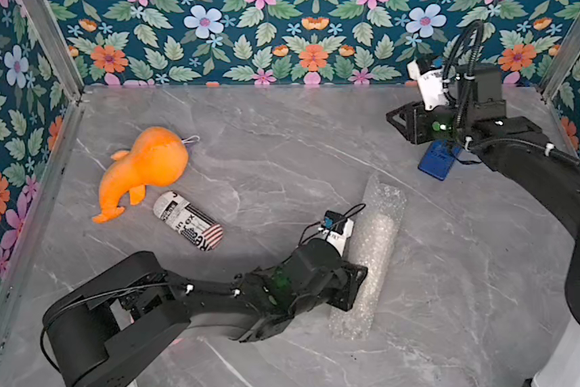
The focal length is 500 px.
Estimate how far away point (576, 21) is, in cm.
110.9
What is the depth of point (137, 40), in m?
1.152
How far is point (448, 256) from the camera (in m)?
0.949
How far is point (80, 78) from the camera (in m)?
1.247
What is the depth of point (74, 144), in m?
1.148
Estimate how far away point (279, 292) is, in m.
0.699
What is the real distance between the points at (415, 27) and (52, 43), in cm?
83.4
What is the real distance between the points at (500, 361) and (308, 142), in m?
0.559
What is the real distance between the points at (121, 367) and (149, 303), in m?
0.072
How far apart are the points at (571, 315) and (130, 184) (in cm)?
79.2
